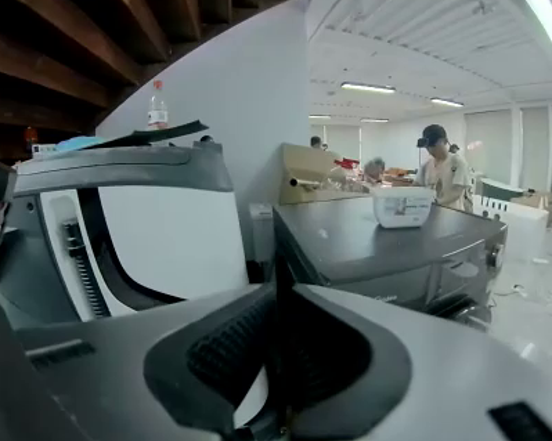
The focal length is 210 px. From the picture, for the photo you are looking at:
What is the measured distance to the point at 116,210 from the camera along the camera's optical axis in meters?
0.304

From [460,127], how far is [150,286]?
22.142 feet

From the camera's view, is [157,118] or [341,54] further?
[341,54]

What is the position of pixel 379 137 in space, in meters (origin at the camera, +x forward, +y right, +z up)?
(4.761, 2.728, 2.116)

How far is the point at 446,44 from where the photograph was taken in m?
1.732

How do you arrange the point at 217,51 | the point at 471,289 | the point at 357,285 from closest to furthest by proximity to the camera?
the point at 357,285 → the point at 471,289 → the point at 217,51

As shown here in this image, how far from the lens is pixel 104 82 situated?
1000 millimetres

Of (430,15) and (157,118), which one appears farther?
(430,15)

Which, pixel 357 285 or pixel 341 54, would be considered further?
pixel 341 54

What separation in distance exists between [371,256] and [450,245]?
19.1 cm

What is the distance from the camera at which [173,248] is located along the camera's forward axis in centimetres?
37.2

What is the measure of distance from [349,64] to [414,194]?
139.88 inches

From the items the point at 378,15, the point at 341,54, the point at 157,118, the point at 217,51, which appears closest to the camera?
the point at 157,118

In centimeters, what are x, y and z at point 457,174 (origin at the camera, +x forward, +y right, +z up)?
(110.6, 123.4, 26.7)

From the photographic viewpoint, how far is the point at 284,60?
1395mm

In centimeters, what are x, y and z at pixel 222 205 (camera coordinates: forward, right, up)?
(43.2, -11.4, 3.1)

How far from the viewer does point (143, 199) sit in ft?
1.061

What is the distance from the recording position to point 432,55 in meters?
2.129

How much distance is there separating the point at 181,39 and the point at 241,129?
83.2 centimetres

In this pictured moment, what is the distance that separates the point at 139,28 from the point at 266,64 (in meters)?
0.978

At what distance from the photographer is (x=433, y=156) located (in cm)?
124.4

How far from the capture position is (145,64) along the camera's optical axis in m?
1.124

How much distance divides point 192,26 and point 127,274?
1525 millimetres
